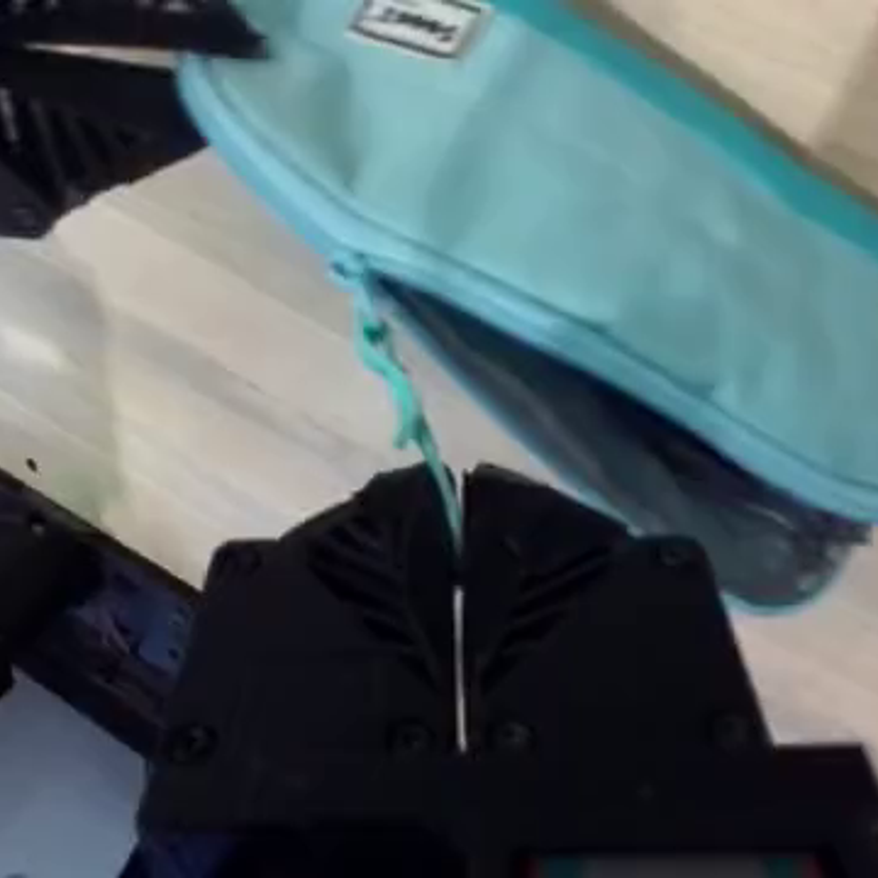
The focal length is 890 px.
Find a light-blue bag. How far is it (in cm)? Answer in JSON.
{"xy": [688, 315], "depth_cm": 19.5}
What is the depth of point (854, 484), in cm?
19.8
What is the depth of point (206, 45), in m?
0.219
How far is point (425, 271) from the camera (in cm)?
19.6
